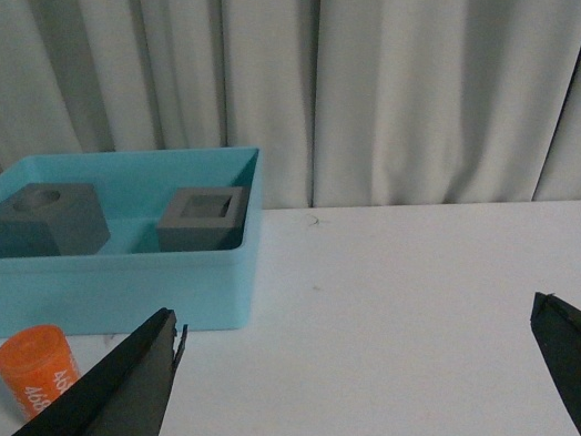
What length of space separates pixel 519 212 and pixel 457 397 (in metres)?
0.346

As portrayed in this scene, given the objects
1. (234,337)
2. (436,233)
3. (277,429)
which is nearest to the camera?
(277,429)

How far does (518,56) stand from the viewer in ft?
1.679

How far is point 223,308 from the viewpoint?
427 mm

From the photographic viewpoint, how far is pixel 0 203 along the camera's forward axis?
517 millimetres

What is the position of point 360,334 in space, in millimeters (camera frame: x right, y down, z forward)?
(70, 115, 436)

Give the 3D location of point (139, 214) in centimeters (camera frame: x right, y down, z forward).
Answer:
(-21.3, -0.5, 62.6)

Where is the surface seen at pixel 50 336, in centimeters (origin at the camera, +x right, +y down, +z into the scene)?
(-18.1, 9.0, 33.7)

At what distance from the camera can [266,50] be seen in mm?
527

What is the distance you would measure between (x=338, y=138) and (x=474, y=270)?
0.236 metres

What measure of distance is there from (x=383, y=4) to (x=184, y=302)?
379 millimetres

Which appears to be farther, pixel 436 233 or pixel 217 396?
pixel 436 233

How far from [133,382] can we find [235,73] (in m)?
0.499

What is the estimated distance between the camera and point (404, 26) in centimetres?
50.1

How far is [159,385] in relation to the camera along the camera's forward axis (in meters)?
0.090

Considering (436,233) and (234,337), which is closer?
(234,337)

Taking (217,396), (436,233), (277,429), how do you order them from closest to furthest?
(277,429) < (217,396) < (436,233)

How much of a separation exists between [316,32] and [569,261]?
411 mm

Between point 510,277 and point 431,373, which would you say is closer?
point 431,373

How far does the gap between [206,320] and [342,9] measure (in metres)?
0.364

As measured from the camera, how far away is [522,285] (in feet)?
1.599

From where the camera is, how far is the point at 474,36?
0.514 meters

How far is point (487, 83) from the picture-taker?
21.28 inches
